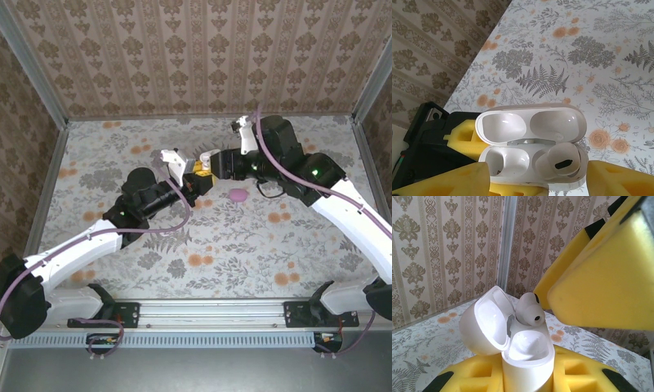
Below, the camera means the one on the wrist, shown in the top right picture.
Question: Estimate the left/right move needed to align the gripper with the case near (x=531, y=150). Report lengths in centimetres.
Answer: Left by 0.3 cm

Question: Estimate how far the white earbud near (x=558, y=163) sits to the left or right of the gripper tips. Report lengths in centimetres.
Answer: Right by 1.0 cm

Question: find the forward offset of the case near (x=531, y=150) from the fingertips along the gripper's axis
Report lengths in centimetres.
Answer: Around 1.6 cm

